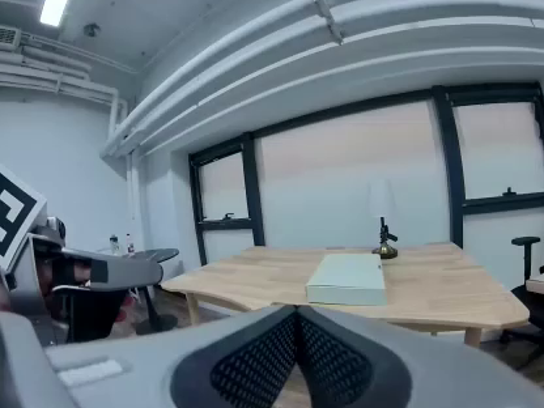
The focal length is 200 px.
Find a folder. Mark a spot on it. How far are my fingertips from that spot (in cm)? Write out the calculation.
Where the fingertips would meet: at (290, 303), depth ≈ 10.7 cm
Folder: at (347, 279), depth ≈ 59.4 cm
Forward = object depth − fingertip depth = 59.4 − 10.7 = 48.7 cm
Right of the fingertips ≈ 14.8 cm
Down from the fingertips ≈ 16.5 cm
Total distance = √(forward² + right² + down²) = √(48.7² + 14.8² + 16.5²) = 53.5 cm
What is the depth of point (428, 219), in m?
1.292
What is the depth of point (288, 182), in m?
1.727
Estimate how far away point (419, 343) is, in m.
0.065
